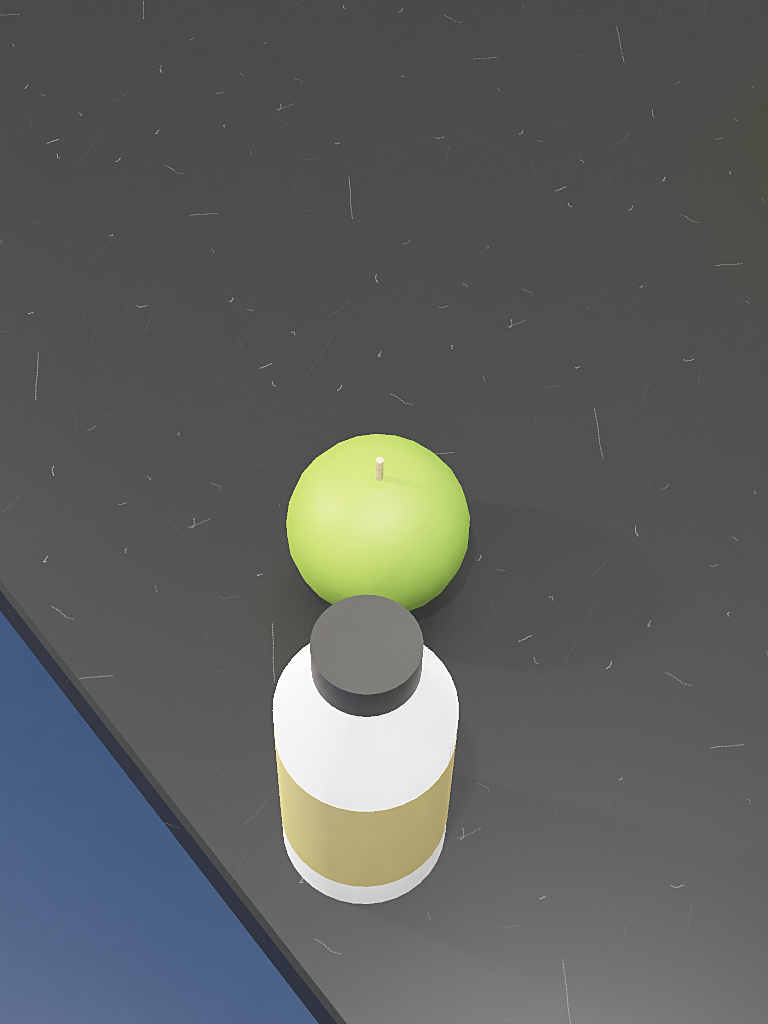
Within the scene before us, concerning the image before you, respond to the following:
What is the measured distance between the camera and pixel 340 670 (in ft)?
1.467

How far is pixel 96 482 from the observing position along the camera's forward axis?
2.052 feet

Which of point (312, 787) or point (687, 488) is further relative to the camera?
point (687, 488)

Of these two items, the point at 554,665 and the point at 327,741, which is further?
the point at 554,665

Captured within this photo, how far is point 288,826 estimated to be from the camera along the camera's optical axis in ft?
1.716

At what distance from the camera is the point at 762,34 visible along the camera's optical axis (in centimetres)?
76.3

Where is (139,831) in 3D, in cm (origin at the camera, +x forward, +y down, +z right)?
(132.4, 24.7, -18.9)

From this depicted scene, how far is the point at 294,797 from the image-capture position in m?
0.494

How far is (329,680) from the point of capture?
44.6 centimetres

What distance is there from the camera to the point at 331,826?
0.492 meters

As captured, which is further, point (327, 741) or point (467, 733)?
point (467, 733)

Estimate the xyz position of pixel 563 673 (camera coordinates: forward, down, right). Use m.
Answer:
(0.585, 0.055, 0.061)

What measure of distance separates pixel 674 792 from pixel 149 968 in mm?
792

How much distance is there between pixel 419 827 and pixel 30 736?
0.917 m

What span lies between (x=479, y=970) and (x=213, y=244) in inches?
12.31

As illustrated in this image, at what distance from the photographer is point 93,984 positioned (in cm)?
125.8

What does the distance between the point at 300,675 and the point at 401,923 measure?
109mm
